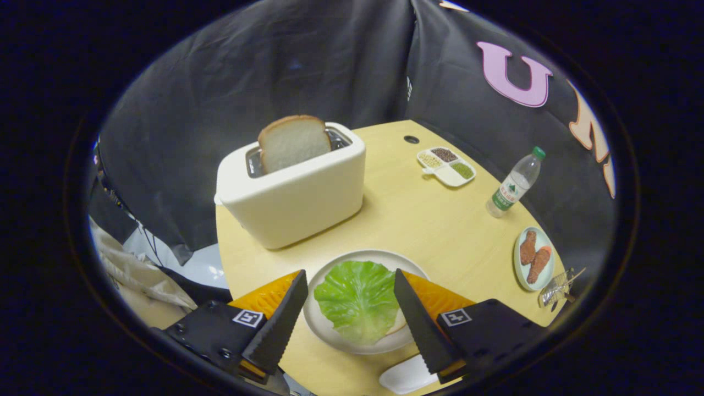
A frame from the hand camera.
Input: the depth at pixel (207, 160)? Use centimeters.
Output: Close to 57.2 cm.
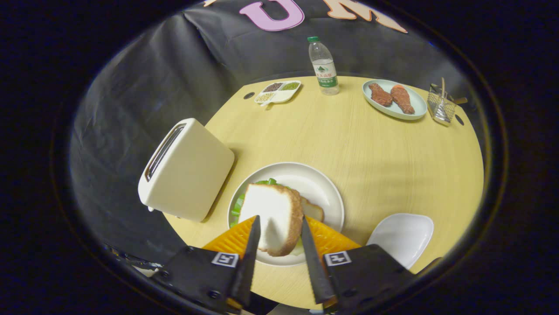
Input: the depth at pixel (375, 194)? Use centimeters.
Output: Close to 20.4 cm.
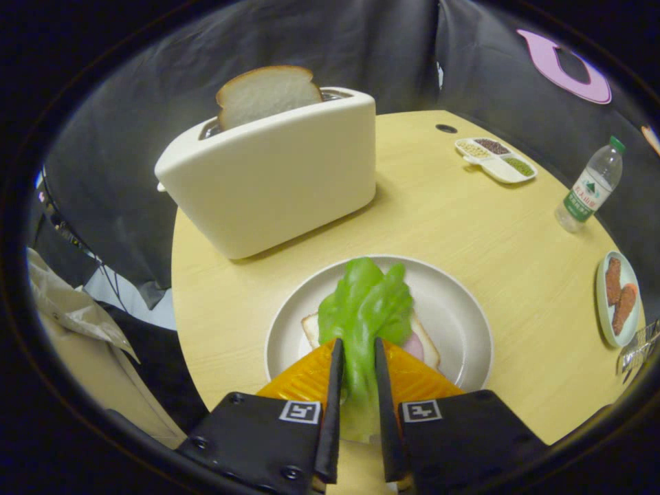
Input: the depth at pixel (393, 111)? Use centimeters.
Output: Close to 64.1 cm.
